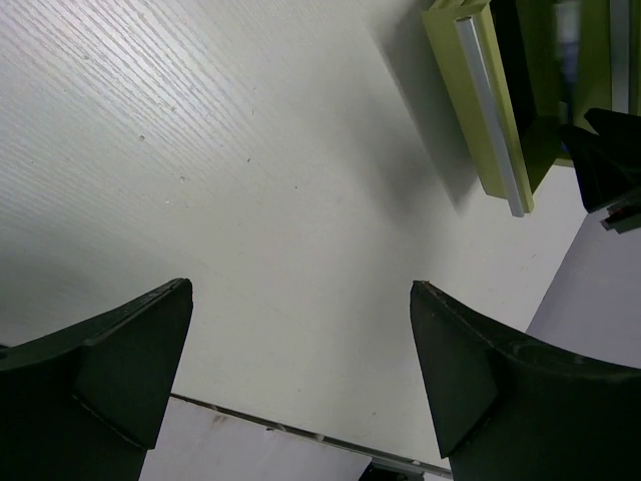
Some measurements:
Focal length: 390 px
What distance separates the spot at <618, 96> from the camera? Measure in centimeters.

34.3 cm.

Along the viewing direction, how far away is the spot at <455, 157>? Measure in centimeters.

44.3 cm.

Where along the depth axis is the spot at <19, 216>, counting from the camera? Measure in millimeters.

201 mm.

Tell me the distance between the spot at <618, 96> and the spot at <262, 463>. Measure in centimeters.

46.9 cm.

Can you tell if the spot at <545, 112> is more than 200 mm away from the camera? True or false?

True.

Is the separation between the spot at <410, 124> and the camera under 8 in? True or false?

False.

